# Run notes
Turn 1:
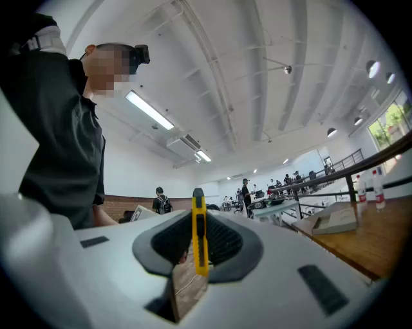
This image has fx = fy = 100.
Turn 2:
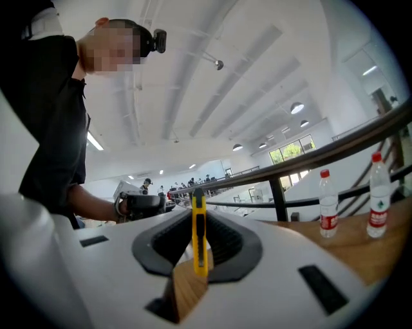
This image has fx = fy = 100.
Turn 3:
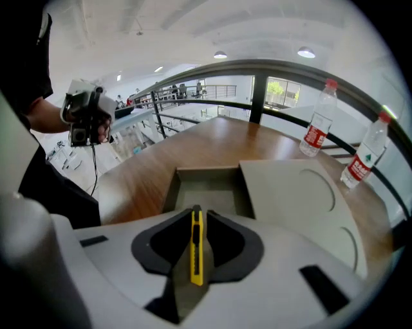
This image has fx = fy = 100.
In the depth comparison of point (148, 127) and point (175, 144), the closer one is point (175, 144).
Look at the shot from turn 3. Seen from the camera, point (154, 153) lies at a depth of 0.28 m.
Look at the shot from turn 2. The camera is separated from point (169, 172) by 5.60 m.
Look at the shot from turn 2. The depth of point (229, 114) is 4.33 m.
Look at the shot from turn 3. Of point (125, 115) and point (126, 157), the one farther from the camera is point (126, 157).
